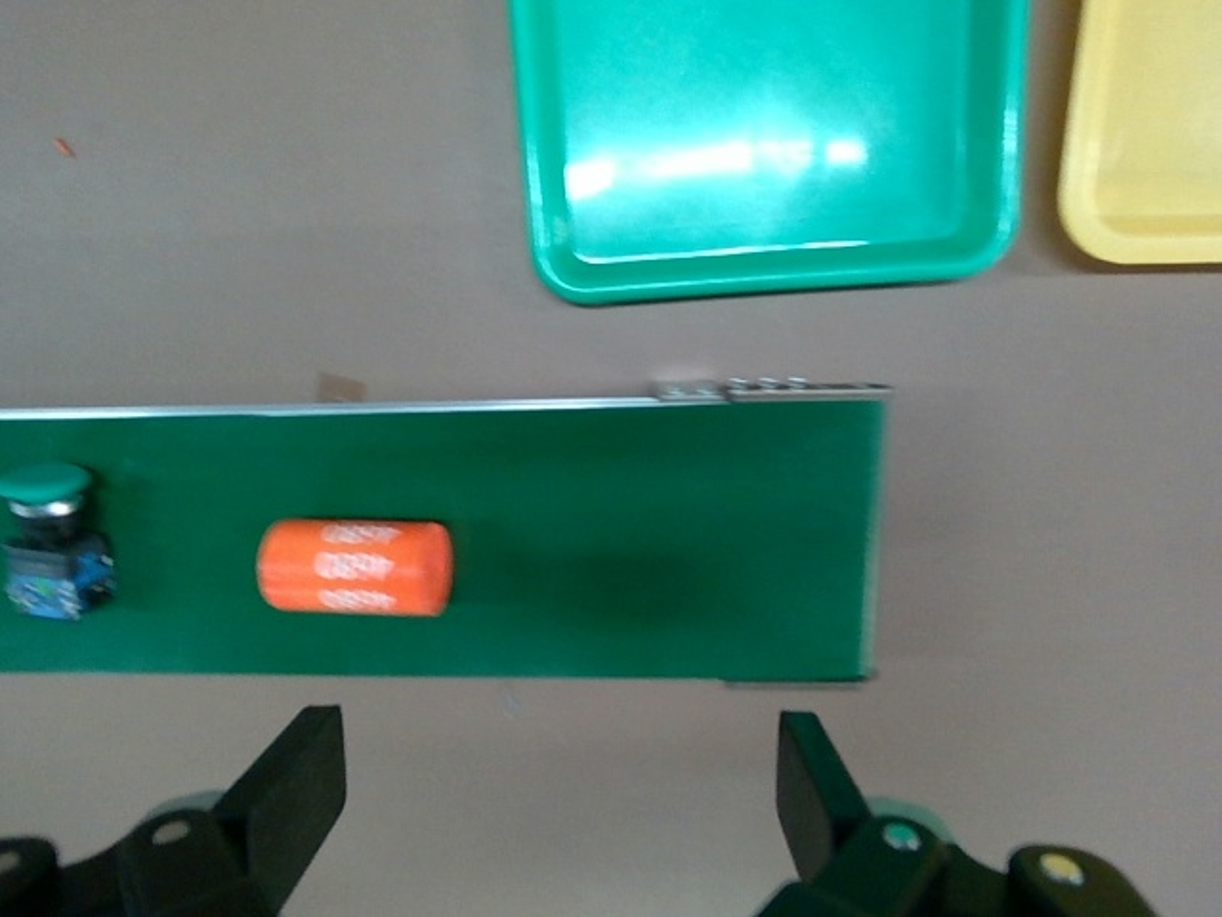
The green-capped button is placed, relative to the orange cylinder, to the left in this shot.
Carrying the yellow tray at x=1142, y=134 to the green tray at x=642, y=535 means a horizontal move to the left in the frame.
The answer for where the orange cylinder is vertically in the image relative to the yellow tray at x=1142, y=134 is down.
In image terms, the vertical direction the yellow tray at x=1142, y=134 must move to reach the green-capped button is down.
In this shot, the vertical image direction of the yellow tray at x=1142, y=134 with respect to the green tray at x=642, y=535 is up.
